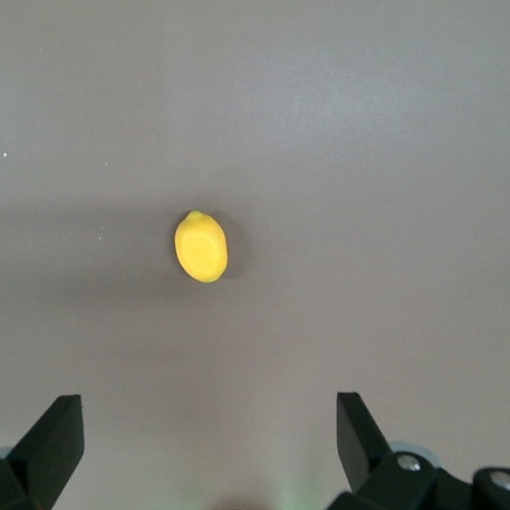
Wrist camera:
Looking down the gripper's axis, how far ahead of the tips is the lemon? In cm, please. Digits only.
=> 35.5
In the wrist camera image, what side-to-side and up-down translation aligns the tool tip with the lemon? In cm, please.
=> 3.1 left; 1.4 up
